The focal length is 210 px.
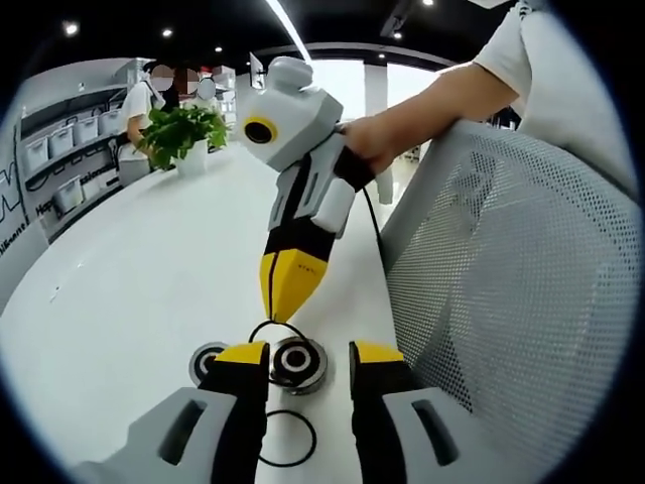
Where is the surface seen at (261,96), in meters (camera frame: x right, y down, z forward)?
(-0.041, -0.107, 0.121)

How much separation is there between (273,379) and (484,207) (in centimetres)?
21.9

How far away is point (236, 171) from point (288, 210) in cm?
57.7

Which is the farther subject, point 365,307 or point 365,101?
point 365,101

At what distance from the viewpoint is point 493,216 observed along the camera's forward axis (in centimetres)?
13.7

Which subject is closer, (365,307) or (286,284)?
(286,284)

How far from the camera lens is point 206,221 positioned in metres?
0.34

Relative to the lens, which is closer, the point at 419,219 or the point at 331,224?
the point at 331,224

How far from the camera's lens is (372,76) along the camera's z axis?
399.1 centimetres

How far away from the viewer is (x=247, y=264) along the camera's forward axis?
0.800 feet

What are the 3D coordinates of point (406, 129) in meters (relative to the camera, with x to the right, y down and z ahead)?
(0.094, -0.125, 0.190)

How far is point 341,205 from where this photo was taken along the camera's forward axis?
13.2 cm

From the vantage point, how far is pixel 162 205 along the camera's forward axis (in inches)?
17.55

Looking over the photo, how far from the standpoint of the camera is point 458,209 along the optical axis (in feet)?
0.59

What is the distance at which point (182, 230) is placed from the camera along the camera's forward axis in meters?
0.32

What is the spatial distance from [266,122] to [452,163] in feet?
0.64

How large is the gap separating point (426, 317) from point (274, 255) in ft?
0.48
